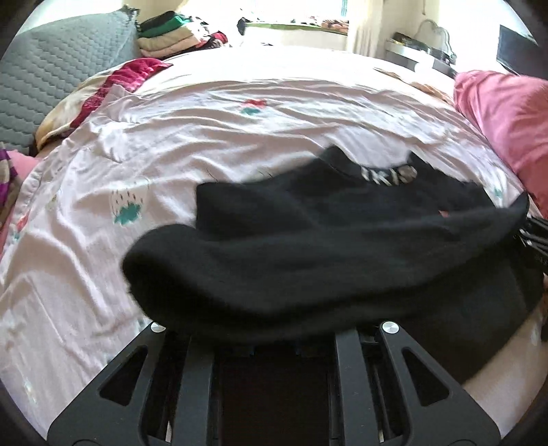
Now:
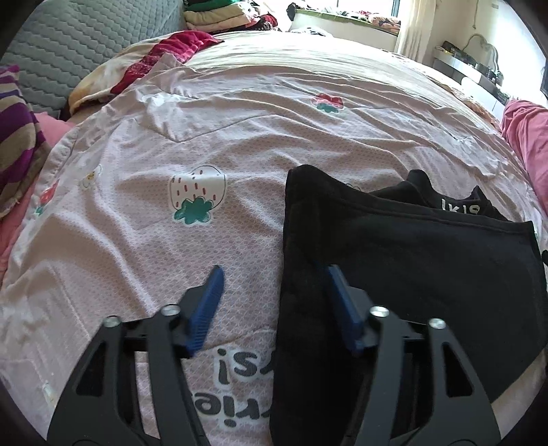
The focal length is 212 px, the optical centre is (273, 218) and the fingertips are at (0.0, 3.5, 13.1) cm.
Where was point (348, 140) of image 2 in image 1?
[262, 134]
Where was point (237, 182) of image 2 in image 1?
[157, 185]
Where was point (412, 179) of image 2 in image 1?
[323, 155]
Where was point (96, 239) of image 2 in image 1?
[58, 246]
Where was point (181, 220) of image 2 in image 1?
[118, 223]
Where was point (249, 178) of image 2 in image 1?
[167, 180]
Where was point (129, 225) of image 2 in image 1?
[81, 233]
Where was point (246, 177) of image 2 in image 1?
[165, 180]
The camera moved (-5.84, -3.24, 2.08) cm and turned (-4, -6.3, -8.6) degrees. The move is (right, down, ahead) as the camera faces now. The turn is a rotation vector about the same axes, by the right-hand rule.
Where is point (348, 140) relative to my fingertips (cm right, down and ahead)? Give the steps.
Match in image 1: (262, 134)
Lens distortion: too large to triangulate
Depth by eye ≈ 22.2 cm
Right of the camera ≈ 8.6 cm
Down from the camera ≈ -9.1 cm
Offset = (right, down, depth) - fingertips = (8.6, -9.1, 22.2) - (0.0, 3.5, 13.1) = (8.6, -12.6, 9.1) cm
Between the fingers? no
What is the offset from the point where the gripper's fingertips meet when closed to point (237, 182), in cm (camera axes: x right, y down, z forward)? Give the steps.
Match in image 1: (157, 185)
Lens distortion: too large to triangulate
Depth by eye ≈ 17.8 cm
Right of the camera = (x - centre x) · depth / focal length = (237 - 273) · 17.8 / 212 = -3.0 cm
Down from the camera = (y - centre y) · depth / focal length = (182 - 218) · 17.8 / 212 = -3.0 cm
Offset = (right, down, depth) - fingertips = (-3.0, -3.0, 17.8) - (0.0, 3.5, 13.1) = (-3.0, -6.5, 4.7) cm
Between the fingers? no
